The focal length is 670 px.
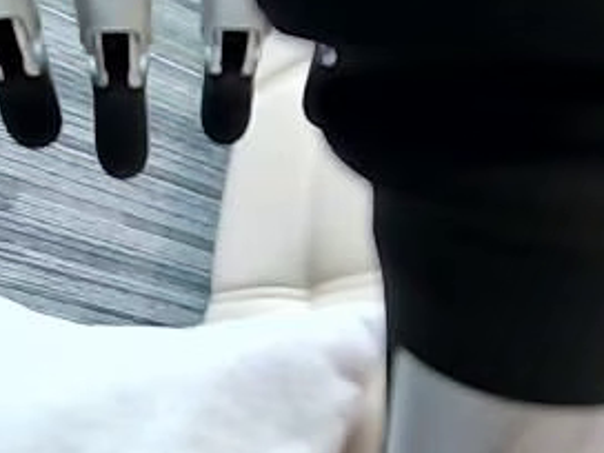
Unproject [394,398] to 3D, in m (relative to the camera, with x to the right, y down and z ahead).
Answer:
(0.011, 0.022, 0.085)

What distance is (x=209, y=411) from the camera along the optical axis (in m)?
0.318

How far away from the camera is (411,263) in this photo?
7.3 cm

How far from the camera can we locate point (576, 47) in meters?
0.058

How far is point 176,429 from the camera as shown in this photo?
31.7 cm

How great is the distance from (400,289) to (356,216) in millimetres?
389

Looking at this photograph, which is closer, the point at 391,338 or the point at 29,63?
the point at 391,338

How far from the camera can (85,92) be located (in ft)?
2.120

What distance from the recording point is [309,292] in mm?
486

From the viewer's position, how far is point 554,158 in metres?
0.062

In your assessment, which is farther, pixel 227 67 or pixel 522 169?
pixel 227 67

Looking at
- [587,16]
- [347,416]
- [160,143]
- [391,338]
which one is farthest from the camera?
[160,143]

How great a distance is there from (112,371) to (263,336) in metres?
0.089

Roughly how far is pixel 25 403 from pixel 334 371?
0.184 metres

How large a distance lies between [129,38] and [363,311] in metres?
0.225

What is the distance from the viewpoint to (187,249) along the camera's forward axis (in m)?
0.696

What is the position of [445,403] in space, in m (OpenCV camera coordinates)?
(0.016, 0.020, 0.078)

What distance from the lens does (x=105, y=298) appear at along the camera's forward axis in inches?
24.83

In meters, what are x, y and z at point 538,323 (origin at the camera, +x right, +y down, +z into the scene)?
(0.023, 0.010, 0.071)

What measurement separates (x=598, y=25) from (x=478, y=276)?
0.080 ft

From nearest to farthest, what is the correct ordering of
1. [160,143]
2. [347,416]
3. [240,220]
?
[347,416] < [240,220] < [160,143]

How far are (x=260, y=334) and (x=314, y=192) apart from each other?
19.4 cm

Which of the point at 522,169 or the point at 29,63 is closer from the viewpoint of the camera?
the point at 522,169
